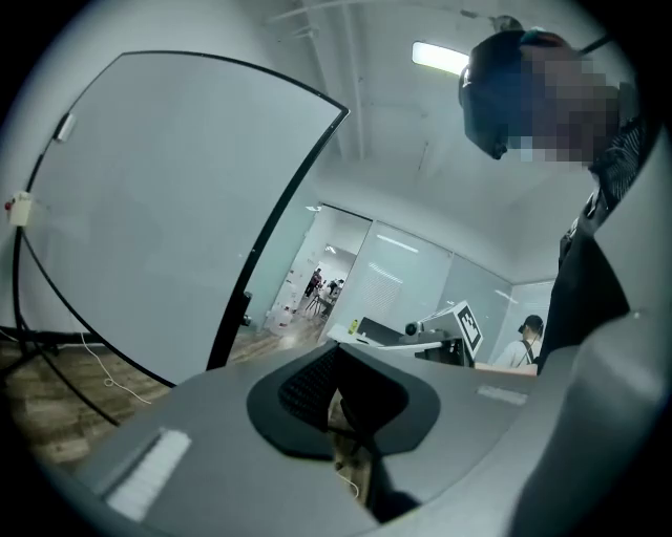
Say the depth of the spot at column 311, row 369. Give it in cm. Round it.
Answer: 8 cm.
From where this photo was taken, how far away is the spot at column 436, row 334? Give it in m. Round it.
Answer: 0.17 m.
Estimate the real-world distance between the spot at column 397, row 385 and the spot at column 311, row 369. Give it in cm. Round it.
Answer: 4 cm.
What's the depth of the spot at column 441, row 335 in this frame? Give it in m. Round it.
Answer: 0.16 m.
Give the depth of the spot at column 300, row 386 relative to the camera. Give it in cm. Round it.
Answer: 7 cm.
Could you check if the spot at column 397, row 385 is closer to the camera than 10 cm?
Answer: Yes.
